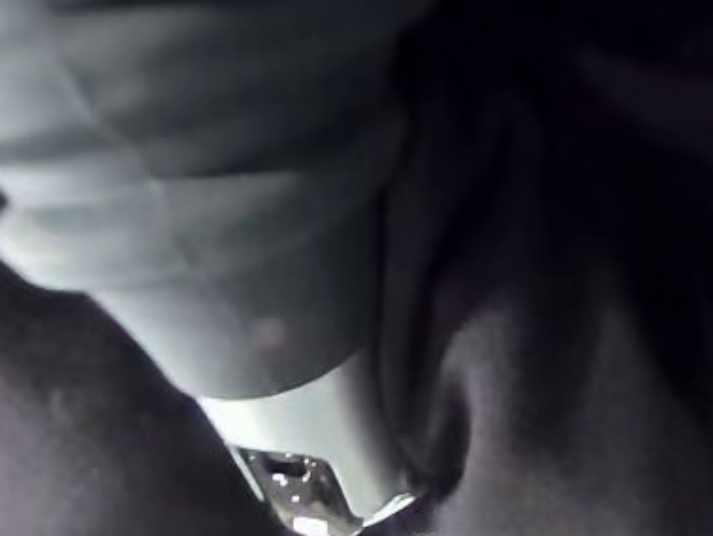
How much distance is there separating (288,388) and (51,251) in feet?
0.09

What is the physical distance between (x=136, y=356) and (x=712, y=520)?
74 mm

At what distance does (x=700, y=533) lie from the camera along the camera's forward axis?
0.07m

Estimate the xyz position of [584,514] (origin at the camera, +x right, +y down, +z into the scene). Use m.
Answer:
(0.027, 0.030, 0.066)

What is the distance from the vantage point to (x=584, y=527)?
0.07 metres

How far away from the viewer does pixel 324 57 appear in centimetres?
4.7

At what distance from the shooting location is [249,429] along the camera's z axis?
0.07 metres

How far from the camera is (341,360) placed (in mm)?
64

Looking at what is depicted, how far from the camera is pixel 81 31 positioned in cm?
4.5

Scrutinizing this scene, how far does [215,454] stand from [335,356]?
0.095ft

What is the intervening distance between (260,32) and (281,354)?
0.03 meters

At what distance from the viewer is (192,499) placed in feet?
0.26

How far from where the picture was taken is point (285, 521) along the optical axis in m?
0.08

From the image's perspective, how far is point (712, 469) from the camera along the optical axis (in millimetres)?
70

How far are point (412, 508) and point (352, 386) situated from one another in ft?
0.11

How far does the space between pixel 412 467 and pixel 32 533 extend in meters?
0.05

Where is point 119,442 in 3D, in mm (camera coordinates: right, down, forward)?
(-29, 22, 76)

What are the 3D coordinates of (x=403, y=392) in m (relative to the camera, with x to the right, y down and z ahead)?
(0.006, 0.016, 0.072)
